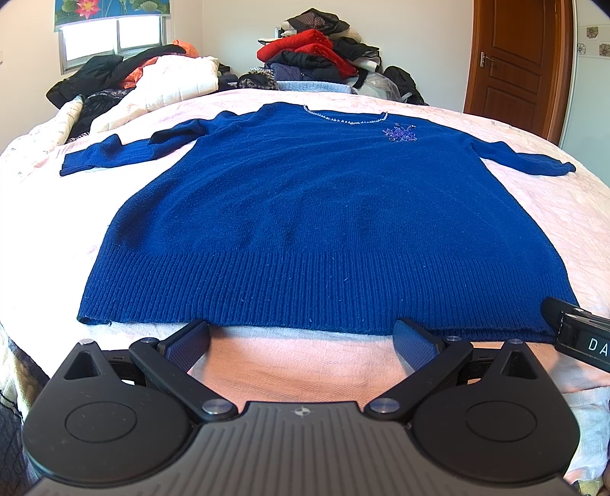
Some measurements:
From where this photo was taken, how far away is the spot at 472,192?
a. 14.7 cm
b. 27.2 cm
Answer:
b
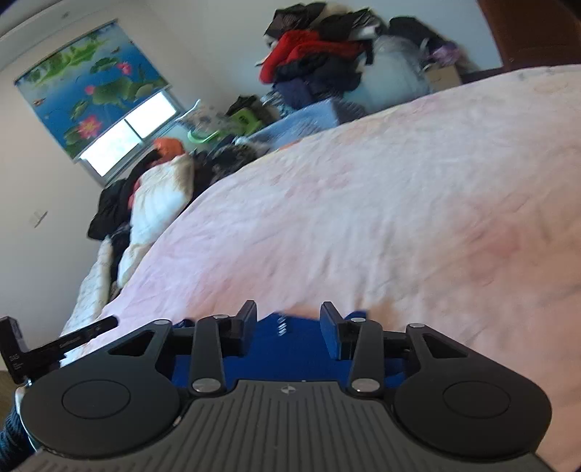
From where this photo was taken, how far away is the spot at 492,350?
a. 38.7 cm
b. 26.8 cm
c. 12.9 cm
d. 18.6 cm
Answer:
c
